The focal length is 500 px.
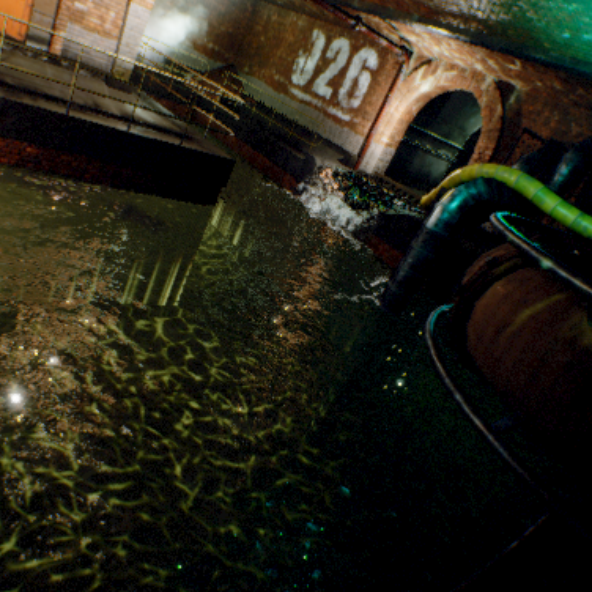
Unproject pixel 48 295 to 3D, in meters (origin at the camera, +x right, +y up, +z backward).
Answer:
(-5.65, 0.01, -11.22)

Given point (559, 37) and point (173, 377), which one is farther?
point (173, 377)

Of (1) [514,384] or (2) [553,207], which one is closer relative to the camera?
(1) [514,384]

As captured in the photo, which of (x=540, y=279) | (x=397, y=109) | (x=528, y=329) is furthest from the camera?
(x=397, y=109)

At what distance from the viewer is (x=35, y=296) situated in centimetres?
1105

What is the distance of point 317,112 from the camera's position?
19898 mm

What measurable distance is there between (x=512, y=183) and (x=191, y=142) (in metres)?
7.31

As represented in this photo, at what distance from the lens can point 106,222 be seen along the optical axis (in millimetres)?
11081

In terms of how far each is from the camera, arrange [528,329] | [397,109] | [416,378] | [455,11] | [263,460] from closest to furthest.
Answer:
[528,329] → [455,11] → [263,460] → [416,378] → [397,109]

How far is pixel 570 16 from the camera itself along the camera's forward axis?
7774 millimetres

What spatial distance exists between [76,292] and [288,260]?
775cm

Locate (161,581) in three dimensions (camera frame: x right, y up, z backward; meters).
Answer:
(-2.15, -4.54, -7.92)

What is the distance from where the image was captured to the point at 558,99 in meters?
13.6

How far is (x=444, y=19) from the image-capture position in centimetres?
1044

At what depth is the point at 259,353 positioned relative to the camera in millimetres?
15047

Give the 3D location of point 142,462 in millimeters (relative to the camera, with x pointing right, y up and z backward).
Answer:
(-3021, -3262, -9757)

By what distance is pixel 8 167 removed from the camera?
9167mm

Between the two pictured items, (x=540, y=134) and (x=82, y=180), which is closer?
(x=82, y=180)

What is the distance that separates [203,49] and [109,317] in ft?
51.5

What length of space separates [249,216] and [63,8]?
9890 mm

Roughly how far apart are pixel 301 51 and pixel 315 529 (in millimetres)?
20010

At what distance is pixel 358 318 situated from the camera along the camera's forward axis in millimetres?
15289

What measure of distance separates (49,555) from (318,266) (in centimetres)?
1134
